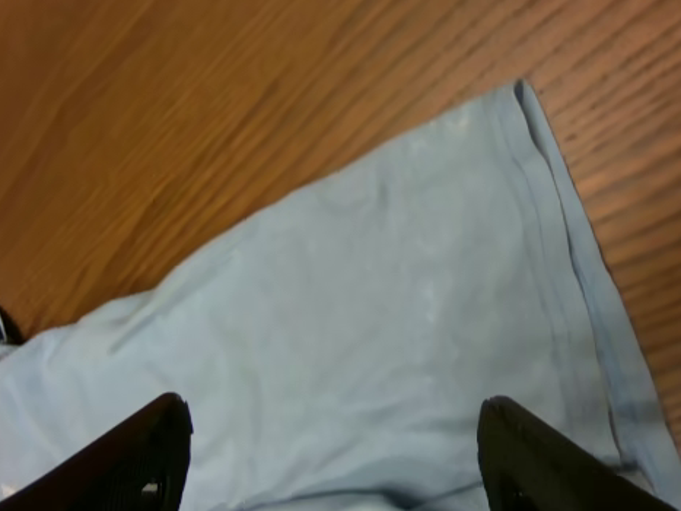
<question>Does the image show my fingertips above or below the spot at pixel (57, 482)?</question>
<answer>In the image, the fingertips are above the spot at pixel (57, 482).</answer>
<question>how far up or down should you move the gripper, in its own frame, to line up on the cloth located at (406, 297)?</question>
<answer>It's 4.0 centimeters down in the gripper's frame.</answer>
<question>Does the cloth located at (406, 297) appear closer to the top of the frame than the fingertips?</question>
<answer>Yes.</answer>
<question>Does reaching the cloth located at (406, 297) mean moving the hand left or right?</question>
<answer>The answer is right.</answer>
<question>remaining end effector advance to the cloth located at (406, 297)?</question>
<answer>11.5 centimeters from the fingertips.</answer>
